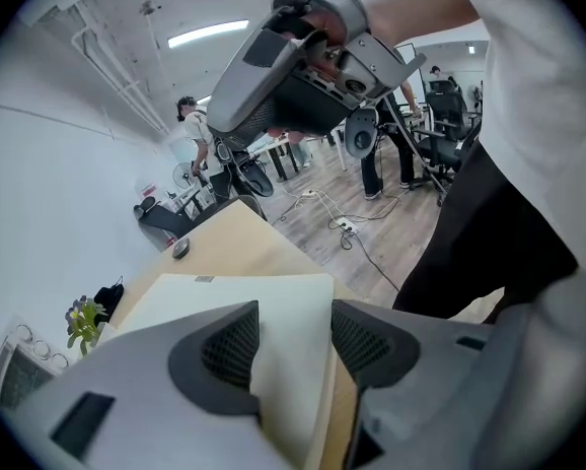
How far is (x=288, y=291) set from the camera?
12.2cm

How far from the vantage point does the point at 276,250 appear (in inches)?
10.43

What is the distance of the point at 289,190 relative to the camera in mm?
2475

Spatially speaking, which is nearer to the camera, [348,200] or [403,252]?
[403,252]

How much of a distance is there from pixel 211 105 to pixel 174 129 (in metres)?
5.484

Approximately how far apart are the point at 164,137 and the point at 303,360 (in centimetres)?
560.8

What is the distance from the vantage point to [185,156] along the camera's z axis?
12.218 feet

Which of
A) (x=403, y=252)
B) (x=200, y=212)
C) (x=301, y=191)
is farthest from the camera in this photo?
(x=301, y=191)

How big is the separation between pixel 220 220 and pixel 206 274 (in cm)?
24.4

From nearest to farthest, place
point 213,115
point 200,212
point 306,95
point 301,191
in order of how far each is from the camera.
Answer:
point 213,115 → point 306,95 → point 200,212 → point 301,191

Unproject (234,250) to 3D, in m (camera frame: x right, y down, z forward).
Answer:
(-0.125, 0.033, 0.315)

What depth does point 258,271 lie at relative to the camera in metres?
0.244

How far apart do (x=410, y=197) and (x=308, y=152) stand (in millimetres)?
2429

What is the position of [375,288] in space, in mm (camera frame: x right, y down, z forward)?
(496, 328, 836)

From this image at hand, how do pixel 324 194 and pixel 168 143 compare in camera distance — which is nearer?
pixel 324 194

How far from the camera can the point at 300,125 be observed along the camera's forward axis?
11.8 centimetres

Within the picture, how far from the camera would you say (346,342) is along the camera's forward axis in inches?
2.90

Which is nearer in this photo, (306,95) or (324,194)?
(306,95)

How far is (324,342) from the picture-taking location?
9.3cm

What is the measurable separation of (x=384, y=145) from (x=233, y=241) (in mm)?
3392

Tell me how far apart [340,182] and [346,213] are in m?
0.764

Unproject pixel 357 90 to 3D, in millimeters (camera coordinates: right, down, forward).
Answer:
(53, -117, 89)

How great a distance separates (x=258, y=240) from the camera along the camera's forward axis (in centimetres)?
31.1
